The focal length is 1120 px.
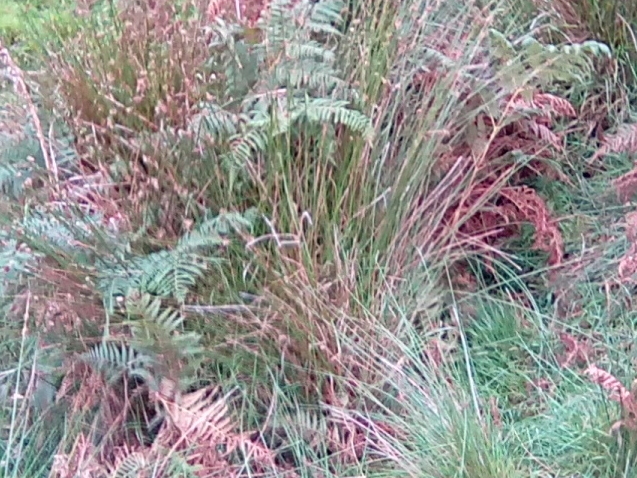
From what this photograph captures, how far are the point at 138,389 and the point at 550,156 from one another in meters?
1.62

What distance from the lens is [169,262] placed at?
9.00 ft

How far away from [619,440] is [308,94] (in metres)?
1.23

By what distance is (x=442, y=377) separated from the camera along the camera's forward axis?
2.89 metres

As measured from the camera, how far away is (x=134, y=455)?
2.60 metres

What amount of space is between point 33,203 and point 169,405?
2.18ft

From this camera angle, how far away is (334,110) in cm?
295

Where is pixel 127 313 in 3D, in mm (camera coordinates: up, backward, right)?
(-180, -2733, -461)

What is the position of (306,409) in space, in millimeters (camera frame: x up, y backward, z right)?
(-437, -2885, -30)

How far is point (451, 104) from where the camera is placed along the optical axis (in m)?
3.37

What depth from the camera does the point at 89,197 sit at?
2.97 m

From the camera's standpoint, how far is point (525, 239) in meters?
3.57

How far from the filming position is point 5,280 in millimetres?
3015

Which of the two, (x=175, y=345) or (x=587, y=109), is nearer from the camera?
(x=175, y=345)

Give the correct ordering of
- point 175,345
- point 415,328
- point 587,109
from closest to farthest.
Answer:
point 175,345 < point 415,328 < point 587,109

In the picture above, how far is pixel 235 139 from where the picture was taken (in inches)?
115

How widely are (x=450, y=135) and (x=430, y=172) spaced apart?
178mm

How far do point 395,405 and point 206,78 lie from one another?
1.03m

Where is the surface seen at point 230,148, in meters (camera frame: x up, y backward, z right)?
(0.24, -2.96, -0.23)

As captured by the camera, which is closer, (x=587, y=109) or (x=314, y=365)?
(x=314, y=365)

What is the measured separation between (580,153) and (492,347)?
0.88 meters

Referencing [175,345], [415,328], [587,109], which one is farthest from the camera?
[587,109]

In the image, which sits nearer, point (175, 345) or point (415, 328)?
point (175, 345)
